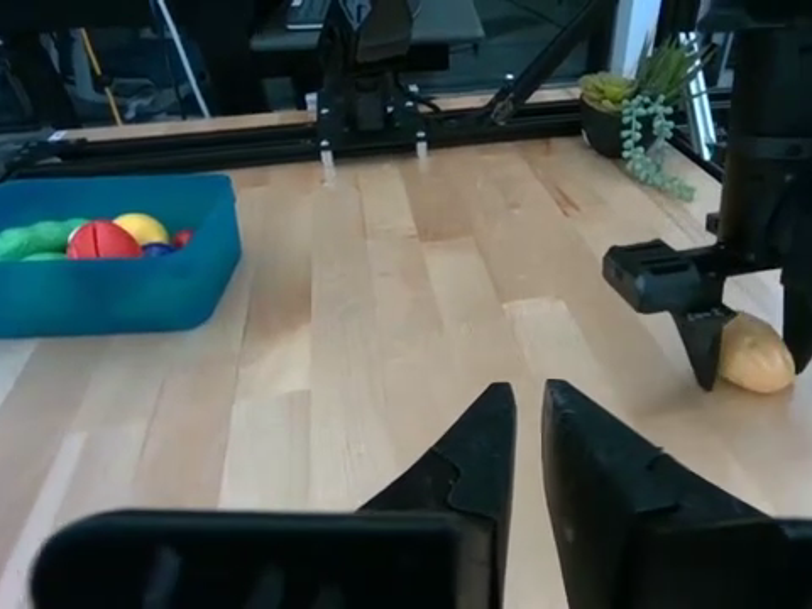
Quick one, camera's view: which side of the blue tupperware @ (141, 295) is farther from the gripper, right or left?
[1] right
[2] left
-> [2] left
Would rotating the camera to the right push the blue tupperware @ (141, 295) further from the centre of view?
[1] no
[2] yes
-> [2] yes
